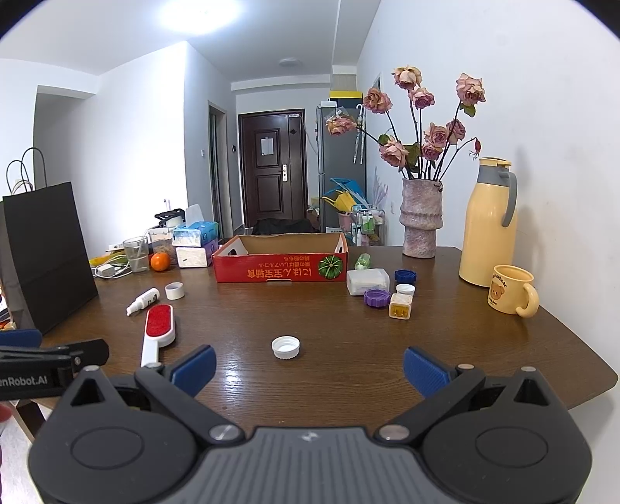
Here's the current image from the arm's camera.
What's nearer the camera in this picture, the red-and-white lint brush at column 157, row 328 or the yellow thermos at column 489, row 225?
red-and-white lint brush

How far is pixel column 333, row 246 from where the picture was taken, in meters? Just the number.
0.860

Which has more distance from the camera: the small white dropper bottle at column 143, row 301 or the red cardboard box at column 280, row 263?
red cardboard box

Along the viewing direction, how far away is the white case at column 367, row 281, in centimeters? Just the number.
58.2

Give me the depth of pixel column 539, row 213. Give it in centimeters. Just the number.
54.3

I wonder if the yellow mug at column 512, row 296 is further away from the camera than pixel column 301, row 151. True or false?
false

